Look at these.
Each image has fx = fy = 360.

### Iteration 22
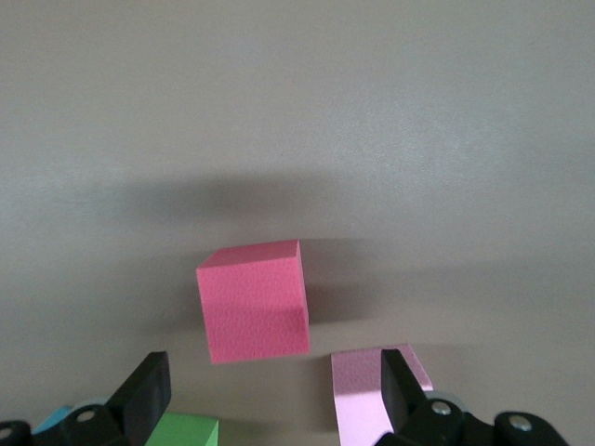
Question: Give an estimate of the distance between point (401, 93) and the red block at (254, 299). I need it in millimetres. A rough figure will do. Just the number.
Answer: 167

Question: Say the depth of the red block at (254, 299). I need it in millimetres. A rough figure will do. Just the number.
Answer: 211


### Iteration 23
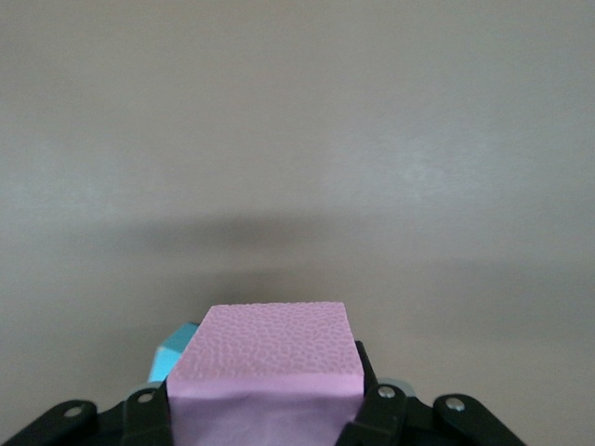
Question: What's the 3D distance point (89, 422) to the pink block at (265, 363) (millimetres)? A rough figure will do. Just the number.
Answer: 52

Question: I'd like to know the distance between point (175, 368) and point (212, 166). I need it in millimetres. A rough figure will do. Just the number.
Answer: 251

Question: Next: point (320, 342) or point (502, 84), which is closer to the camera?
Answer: point (320, 342)


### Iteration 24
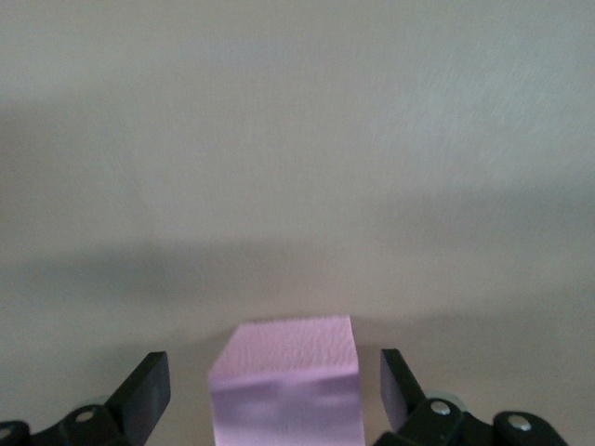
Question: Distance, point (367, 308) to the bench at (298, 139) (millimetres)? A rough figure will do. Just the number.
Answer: 96

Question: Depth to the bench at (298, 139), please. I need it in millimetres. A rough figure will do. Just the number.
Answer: 187

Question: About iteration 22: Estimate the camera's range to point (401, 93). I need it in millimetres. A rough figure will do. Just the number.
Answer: 244

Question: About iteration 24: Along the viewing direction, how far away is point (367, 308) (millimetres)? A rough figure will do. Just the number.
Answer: 193

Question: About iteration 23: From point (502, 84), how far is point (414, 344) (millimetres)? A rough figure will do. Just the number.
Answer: 243

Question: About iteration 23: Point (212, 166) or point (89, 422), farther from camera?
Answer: point (212, 166)

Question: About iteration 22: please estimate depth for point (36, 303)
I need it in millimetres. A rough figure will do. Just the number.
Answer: 278

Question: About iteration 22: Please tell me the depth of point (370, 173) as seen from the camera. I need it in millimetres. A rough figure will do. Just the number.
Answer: 252

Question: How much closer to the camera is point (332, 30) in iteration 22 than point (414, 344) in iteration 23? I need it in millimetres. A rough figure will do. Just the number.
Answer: 91

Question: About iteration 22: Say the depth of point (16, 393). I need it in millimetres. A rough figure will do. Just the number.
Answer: 289

